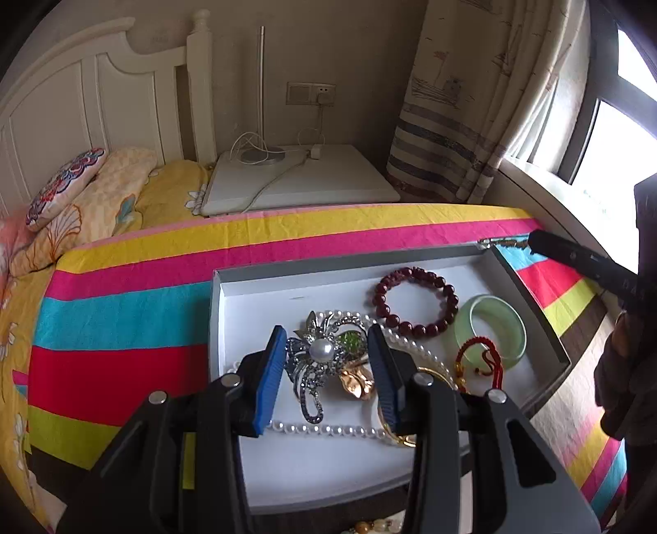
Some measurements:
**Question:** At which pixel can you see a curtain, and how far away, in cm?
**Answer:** (459, 123), 56.9 cm

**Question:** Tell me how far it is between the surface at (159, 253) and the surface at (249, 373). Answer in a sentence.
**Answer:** I get 22.4 cm.

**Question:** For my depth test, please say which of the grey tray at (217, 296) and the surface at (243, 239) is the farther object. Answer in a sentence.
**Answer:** It's the surface at (243, 239).

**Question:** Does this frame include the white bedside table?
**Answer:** yes

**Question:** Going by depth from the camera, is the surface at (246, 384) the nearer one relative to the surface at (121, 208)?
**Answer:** yes

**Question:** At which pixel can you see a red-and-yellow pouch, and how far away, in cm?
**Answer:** I don't see any red-and-yellow pouch in this image.

